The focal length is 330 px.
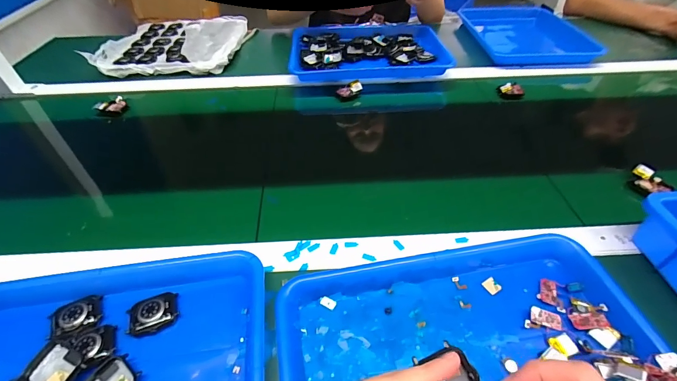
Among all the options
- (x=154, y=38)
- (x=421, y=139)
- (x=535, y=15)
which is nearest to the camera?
(x=154, y=38)

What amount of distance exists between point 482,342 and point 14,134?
2.960 feet

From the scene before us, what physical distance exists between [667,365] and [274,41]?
89.6 centimetres

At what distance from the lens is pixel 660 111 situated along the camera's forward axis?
1.168 metres

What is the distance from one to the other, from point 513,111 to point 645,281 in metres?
1.158

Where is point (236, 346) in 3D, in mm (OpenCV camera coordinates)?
(-97, 148, 318)

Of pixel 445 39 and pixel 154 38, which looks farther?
pixel 445 39

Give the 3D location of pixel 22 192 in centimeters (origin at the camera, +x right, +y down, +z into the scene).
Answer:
(-67.1, 0.4, 71.1)

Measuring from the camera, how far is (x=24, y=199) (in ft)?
2.293

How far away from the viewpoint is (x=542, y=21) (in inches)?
34.73

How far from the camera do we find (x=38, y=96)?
2.234 ft

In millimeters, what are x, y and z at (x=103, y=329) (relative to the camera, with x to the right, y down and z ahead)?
(-225, 133, 320)

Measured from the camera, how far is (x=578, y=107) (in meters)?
1.191

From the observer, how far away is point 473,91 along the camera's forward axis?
2.195ft

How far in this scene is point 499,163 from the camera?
1478 mm

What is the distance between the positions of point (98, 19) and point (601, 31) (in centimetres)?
199.1

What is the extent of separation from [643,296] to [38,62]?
1227 mm

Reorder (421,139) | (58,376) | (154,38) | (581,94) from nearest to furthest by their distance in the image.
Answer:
(58,376) → (154,38) → (581,94) → (421,139)

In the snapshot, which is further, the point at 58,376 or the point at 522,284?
the point at 522,284

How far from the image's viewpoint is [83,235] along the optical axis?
826mm

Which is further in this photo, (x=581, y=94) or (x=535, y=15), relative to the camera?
(x=581, y=94)

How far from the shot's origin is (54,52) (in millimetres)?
840

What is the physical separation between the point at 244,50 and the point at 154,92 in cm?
25.3
